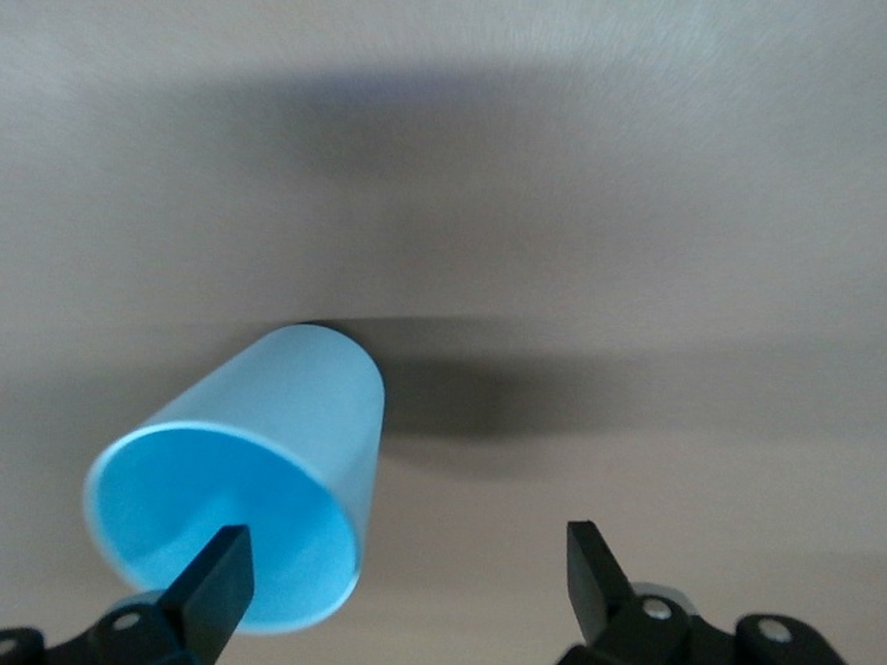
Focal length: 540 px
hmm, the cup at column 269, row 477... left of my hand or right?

I'd say left.

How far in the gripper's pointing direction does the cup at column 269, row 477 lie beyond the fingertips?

3.9 centimetres or so.

